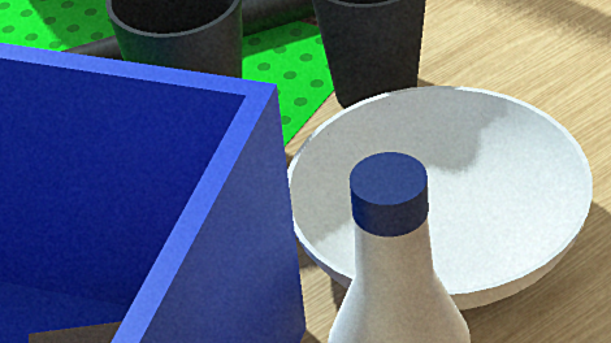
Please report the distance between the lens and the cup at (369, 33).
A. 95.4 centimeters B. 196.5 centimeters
A
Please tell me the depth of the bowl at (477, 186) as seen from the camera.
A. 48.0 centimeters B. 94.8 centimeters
B
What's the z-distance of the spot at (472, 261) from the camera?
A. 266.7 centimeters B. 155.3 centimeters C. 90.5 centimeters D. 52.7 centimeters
C
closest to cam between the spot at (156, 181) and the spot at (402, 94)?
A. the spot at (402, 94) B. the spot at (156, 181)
B
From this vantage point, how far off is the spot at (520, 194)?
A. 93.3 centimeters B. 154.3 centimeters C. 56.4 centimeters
A
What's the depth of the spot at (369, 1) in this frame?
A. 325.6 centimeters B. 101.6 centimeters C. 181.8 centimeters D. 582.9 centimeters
B
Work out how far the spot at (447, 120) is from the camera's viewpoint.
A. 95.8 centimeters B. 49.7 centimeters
A
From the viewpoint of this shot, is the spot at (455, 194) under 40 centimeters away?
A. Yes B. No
B
